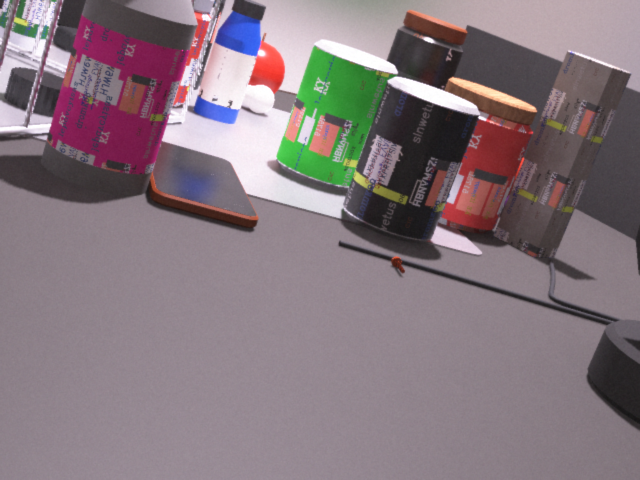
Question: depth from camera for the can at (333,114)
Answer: 88.2 centimetres.

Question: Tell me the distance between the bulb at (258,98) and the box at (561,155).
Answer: 34.4 centimetres.

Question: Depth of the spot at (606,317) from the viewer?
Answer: 80.3 centimetres.

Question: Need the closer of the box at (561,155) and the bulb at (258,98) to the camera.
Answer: The box.

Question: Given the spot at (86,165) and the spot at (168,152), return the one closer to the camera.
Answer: The spot at (86,165).

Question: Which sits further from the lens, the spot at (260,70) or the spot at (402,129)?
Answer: The spot at (260,70).

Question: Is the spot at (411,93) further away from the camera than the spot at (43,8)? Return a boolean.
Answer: False

